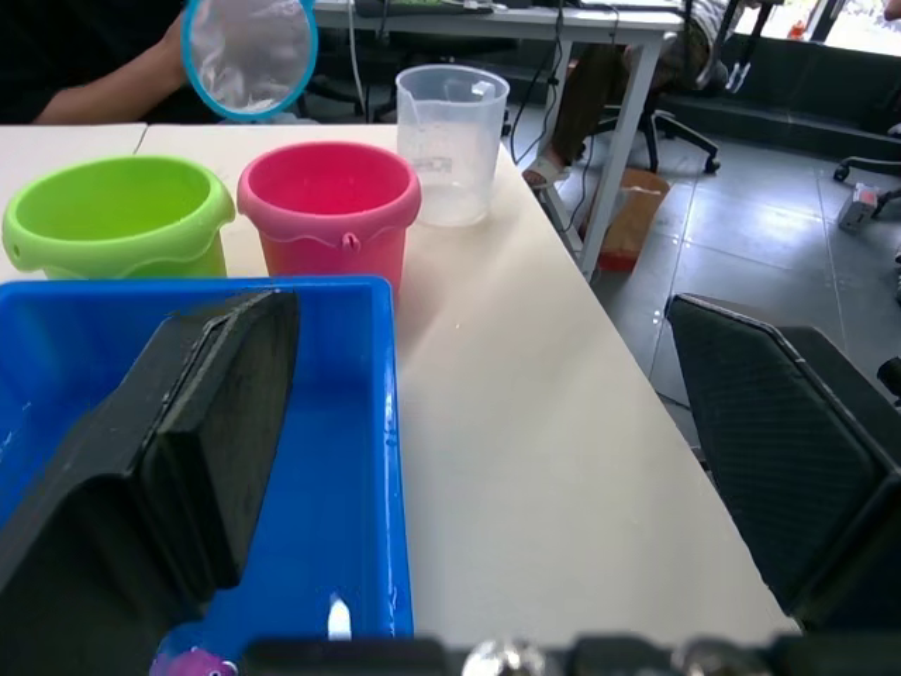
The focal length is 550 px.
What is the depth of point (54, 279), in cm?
28.3
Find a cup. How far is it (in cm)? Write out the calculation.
Location: (451, 145)
Opposite edges: (452, 65), (452, 226)
Apparent size = 226 - 65 = 161 px
True size ≈ 13.7 cm
Distance from the camera = focal length · true size / apparent size = 550 · 13.7 / 161 = 46.8 cm
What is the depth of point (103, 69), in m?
0.92
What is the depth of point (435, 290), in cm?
42.1
